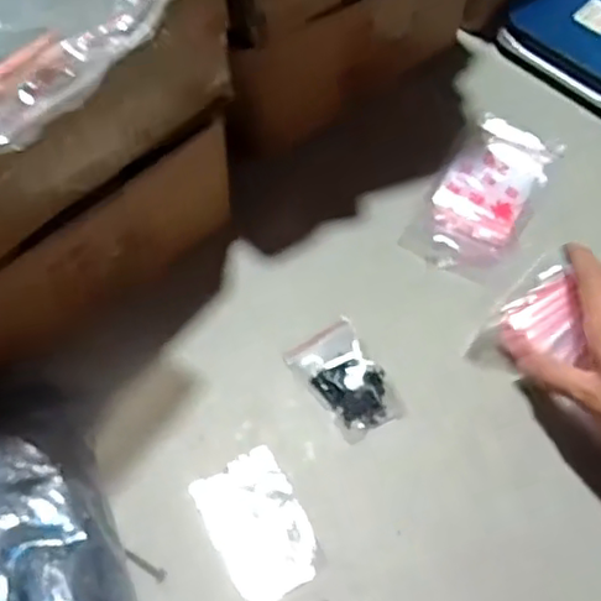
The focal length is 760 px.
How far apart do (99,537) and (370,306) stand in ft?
0.844

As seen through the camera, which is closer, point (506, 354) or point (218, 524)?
point (218, 524)

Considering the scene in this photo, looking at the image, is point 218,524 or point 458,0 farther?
point 458,0

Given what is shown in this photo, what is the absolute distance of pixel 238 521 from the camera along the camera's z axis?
0.508 m

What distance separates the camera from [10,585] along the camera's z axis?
42.3 cm

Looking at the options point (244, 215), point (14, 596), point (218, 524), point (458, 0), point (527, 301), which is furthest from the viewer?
point (458, 0)

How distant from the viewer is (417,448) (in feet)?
1.770

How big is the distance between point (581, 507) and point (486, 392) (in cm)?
10.0

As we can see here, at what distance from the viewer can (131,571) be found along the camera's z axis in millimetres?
486

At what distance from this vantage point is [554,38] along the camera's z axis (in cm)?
71.4

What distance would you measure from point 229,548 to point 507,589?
182 millimetres

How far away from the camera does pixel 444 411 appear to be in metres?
0.549

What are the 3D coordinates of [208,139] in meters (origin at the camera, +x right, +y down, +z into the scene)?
(-0.065, -0.113, 0.534)

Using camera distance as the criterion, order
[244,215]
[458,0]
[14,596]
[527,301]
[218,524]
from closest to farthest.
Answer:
[14,596] < [218,524] < [527,301] < [244,215] < [458,0]

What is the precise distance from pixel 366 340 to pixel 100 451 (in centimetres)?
20.8

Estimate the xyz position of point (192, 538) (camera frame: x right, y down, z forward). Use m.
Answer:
(-0.071, 0.157, 0.503)

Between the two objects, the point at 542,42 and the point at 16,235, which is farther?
the point at 542,42

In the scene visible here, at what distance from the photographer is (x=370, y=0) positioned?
59.0 cm

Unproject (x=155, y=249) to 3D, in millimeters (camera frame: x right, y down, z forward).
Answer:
(-106, -37, 554)

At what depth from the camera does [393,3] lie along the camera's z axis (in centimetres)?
60.7

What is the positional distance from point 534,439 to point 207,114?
32.2 centimetres

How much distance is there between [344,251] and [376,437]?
15.4 cm

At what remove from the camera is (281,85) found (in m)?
0.586
